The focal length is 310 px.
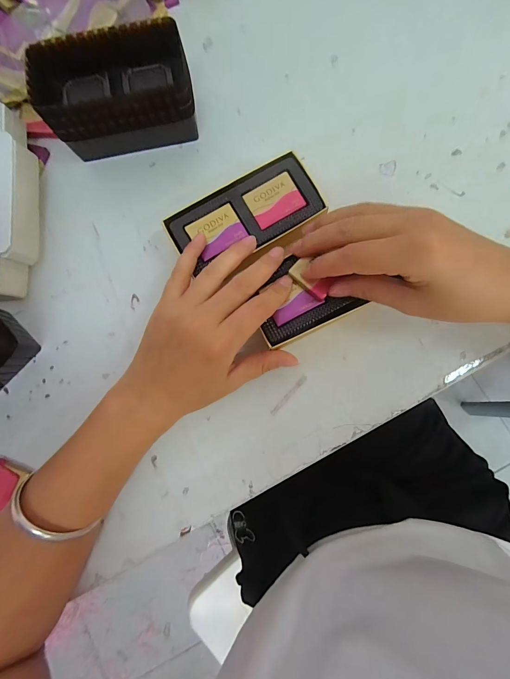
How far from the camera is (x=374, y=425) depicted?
23.5 cm

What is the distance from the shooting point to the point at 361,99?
0.895 feet

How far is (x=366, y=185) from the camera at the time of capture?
261 mm

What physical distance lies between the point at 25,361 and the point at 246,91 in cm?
30.7

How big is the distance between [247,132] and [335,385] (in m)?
0.236

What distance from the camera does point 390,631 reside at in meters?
0.201

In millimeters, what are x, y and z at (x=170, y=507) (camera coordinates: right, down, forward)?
(-64, 128, 233)

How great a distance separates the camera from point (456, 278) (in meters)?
0.167

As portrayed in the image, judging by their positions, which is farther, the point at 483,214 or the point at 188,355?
the point at 483,214

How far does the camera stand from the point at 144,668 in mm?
862

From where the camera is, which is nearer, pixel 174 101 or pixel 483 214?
pixel 174 101

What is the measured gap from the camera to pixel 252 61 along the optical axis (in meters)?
0.284

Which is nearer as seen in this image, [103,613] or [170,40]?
[170,40]

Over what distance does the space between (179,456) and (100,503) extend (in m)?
0.059

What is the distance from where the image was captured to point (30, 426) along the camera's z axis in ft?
0.813

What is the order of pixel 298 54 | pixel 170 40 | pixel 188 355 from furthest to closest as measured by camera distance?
pixel 298 54
pixel 170 40
pixel 188 355

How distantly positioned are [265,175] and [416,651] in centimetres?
32.9

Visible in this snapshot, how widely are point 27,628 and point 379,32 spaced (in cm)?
53.9

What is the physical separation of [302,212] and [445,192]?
0.423ft

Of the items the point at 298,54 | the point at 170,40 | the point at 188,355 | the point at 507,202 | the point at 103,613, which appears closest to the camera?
the point at 188,355

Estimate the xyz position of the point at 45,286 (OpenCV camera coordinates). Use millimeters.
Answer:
(-181, -46, 264)

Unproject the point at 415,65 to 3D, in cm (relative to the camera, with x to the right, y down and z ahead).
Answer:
(14.4, -24.7, 27.6)

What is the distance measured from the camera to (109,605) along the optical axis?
0.886 metres
